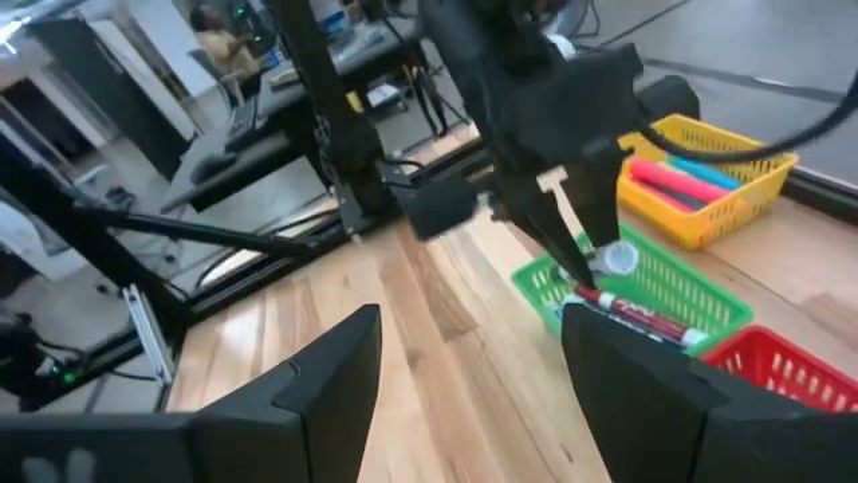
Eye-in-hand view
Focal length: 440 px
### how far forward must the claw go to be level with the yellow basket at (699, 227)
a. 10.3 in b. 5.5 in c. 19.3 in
a. 10.3 in

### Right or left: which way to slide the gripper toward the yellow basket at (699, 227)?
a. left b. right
b. right

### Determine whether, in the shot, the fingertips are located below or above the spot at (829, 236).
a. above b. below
b. below

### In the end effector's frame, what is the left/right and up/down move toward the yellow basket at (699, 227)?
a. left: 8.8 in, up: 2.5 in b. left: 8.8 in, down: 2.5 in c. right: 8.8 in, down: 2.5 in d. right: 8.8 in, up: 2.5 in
c. right: 8.8 in, down: 2.5 in

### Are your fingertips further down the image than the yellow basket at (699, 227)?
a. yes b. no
a. yes

